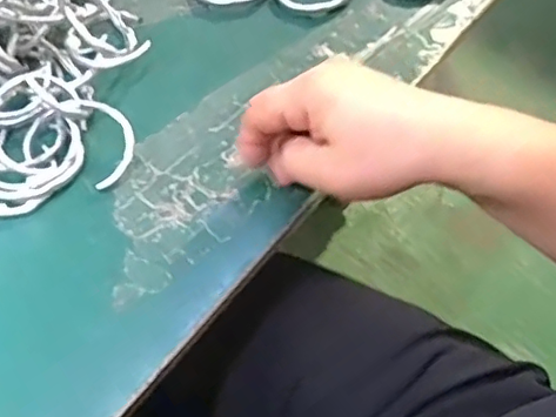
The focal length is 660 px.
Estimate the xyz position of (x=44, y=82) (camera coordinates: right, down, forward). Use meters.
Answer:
(-0.141, -0.076, 0.384)

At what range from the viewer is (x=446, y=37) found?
1.498ft

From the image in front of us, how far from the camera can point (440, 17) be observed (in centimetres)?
46.8

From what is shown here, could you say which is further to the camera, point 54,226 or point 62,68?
point 62,68

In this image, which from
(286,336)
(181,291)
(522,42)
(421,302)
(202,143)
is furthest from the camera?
(522,42)

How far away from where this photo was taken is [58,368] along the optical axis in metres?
0.332

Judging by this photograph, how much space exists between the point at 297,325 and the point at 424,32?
0.707ft

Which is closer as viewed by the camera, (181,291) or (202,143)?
(181,291)

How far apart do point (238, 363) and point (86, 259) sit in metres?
0.135

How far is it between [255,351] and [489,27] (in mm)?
1212

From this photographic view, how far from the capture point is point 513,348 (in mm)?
1158

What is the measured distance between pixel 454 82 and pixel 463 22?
1002 mm

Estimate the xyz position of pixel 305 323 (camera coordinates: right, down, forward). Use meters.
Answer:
(0.017, 0.078, 0.455)

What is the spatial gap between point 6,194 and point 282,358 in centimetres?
20.6

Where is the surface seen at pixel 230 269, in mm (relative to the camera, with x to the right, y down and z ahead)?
(-27, 34, 367)

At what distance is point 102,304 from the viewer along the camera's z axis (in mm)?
351

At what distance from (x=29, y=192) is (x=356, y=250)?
86.2cm

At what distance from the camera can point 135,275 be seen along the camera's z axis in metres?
0.362

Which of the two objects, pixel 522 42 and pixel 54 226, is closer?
pixel 54 226

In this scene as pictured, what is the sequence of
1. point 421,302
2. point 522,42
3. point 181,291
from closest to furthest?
point 181,291, point 421,302, point 522,42

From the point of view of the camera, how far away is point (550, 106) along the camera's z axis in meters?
1.523

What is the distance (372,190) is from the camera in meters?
0.332

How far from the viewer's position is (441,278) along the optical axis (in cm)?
118.0
